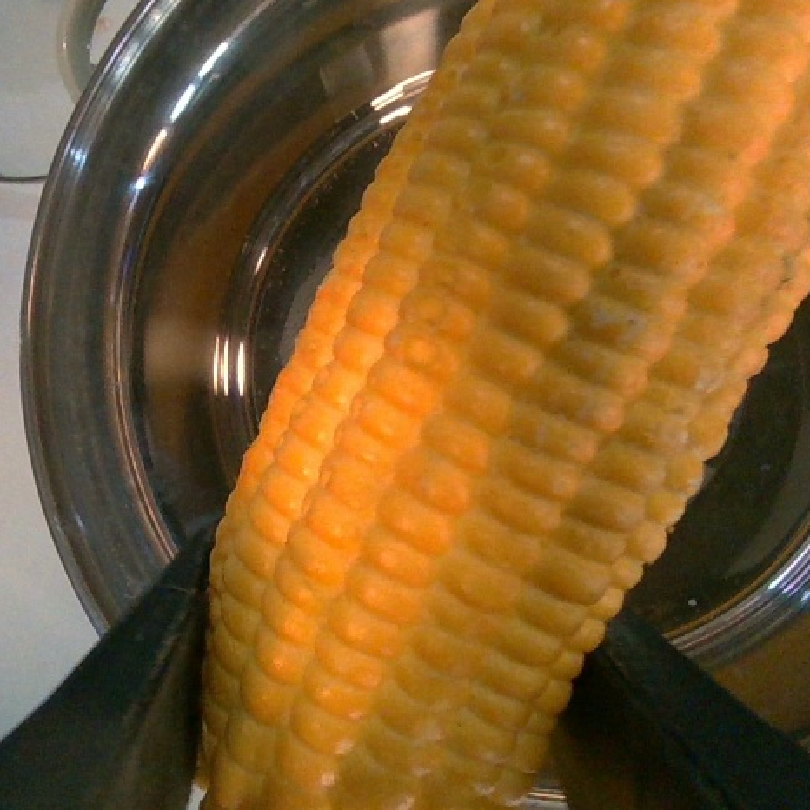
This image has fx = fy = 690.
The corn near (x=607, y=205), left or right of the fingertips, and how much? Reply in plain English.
Something like 0.8 inches to the right.

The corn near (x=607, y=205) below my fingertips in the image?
No.

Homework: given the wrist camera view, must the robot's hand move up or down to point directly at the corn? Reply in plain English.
Go up to aim at the corn.

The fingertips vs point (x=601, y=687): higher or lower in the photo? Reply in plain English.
The fingertips are higher in the photo.

